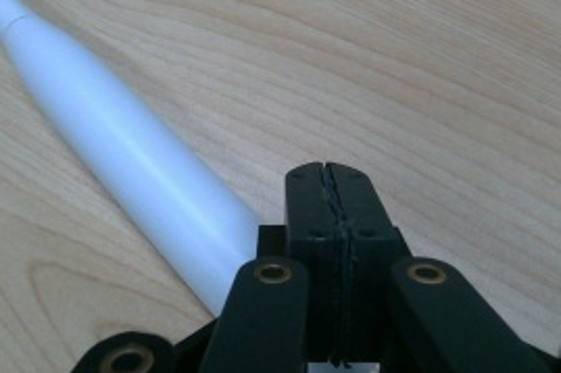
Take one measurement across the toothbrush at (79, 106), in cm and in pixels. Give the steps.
Physical size ≈ 2.5 cm
Opposite edges: (57, 126), (116, 76)
Size in pixels = √((116 - 57)² + (126 - 76)²) = 77 px
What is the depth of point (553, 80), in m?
0.15
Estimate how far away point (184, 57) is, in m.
0.16
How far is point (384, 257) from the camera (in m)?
0.08
